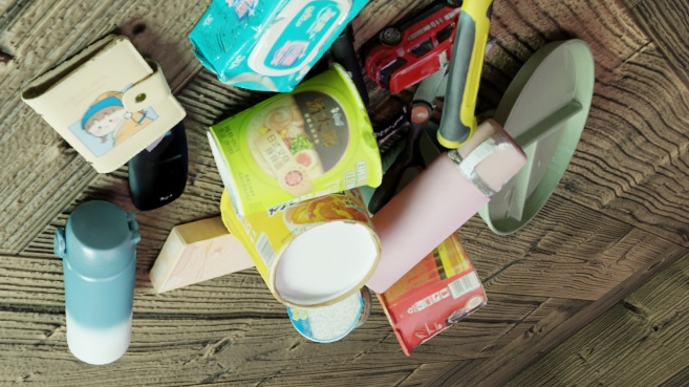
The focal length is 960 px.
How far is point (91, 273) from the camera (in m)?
0.84
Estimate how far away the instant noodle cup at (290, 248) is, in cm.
89.6
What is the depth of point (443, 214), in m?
0.90
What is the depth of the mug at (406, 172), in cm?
104.5
